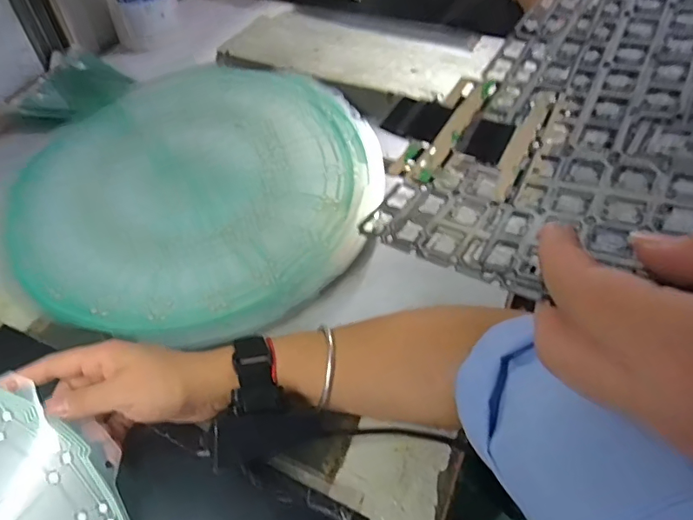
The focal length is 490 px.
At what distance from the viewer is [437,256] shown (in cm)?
20.9

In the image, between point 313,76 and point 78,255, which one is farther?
point 313,76

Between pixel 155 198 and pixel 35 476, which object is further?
pixel 155 198

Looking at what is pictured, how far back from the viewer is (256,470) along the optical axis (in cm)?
34.1

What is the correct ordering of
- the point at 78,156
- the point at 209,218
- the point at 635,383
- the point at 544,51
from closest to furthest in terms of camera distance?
the point at 635,383, the point at 544,51, the point at 209,218, the point at 78,156

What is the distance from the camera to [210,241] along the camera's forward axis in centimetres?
44.3

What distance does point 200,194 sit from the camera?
1.566ft

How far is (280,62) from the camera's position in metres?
0.603

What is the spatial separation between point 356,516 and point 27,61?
2.091 ft

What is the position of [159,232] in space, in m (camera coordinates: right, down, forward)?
(-0.176, -0.026, 0.446)

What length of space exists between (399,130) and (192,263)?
24.5cm

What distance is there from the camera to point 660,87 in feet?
0.786

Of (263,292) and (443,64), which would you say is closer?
(263,292)

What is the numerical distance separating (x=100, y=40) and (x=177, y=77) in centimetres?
17.8

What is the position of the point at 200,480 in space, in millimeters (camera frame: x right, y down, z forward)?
(-104, 156, 340)

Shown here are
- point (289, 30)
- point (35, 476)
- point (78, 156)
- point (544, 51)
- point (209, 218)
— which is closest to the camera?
point (544, 51)

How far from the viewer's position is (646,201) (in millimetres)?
207

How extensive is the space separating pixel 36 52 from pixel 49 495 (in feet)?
1.780

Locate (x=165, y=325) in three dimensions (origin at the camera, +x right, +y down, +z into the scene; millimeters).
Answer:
(-147, 53, 386)

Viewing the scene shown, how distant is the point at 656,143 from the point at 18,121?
2.198 ft

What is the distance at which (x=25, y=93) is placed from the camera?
0.590m

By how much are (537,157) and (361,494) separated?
0.244m

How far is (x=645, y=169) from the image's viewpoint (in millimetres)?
217
